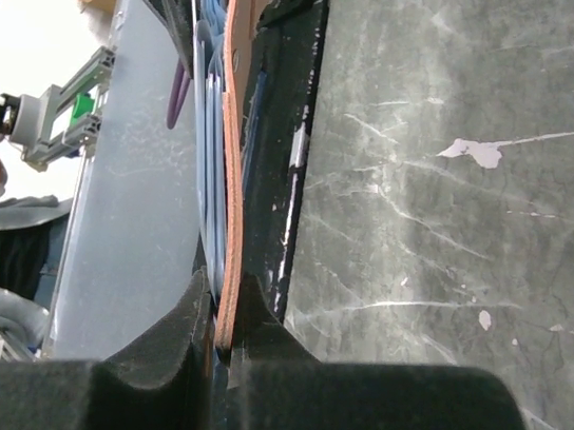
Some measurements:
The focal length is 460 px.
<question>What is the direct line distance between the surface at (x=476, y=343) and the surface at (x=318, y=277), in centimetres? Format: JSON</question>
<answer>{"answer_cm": 10.7}</answer>
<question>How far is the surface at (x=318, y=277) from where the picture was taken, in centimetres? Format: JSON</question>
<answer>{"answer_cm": 29.7}</answer>
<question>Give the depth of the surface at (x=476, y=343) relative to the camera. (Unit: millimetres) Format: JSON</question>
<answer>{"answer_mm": 215}</answer>
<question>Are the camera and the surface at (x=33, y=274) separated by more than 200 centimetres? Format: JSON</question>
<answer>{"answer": false}</answer>
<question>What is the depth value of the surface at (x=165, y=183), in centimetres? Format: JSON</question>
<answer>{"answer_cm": 49.9}</answer>
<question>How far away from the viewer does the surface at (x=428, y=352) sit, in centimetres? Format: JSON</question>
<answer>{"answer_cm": 23.0}</answer>
